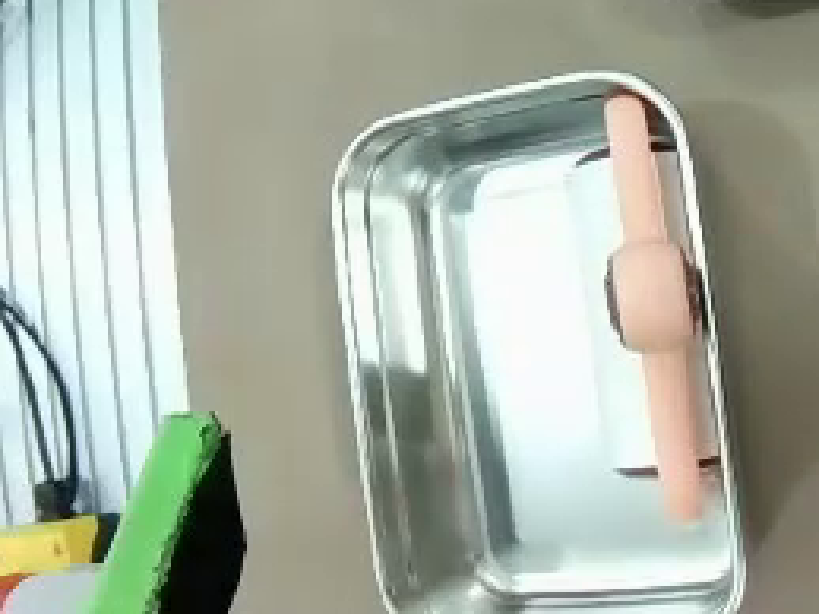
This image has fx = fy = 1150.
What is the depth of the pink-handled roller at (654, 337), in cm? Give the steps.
Physical span ≈ 12.7 cm
Edges: (633, 98), (671, 514)
Apparent span = √((671 − 633)² + (514 − 98)²) = 418 px
Depth = focal length × physical span / apparent span = 1150 × 12.7 / 418 = 34.9 cm
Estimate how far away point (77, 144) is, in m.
0.615
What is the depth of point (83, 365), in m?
0.616
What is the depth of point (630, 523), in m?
0.373
